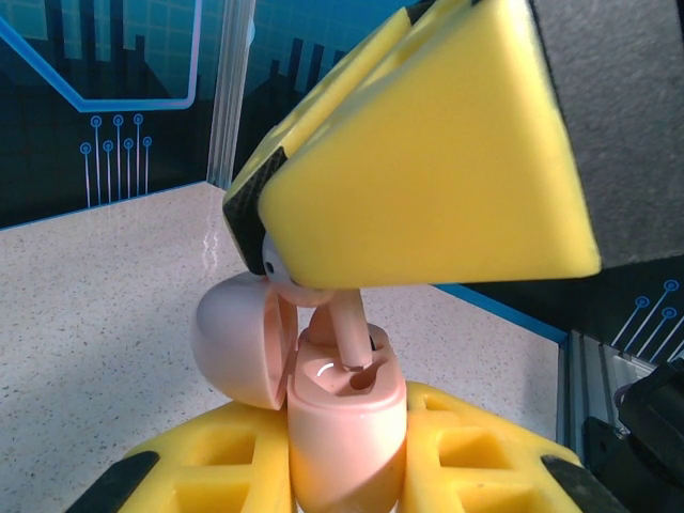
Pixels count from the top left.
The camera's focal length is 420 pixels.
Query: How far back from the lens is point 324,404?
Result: Approximately 0.065m
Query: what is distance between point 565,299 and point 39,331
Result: Approximately 0.704m
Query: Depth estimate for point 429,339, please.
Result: Approximately 0.553m
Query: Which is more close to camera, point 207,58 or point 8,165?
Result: Point 8,165
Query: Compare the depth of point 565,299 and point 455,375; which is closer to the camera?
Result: Point 455,375
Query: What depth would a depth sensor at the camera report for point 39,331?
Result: Approximately 0.405m
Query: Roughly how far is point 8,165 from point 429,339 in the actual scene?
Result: Approximately 0.599m
